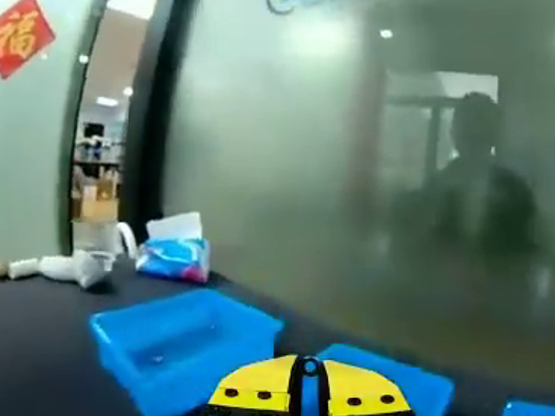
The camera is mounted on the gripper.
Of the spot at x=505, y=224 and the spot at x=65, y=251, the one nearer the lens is the spot at x=505, y=224.
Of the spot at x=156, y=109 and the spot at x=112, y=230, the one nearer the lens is the spot at x=112, y=230.
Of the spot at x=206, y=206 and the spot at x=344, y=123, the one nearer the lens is the spot at x=344, y=123.
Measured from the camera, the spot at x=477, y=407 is 9 inches away.
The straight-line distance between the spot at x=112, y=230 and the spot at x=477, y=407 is 24 inches.
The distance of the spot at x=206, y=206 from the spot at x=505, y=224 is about 20 inches.
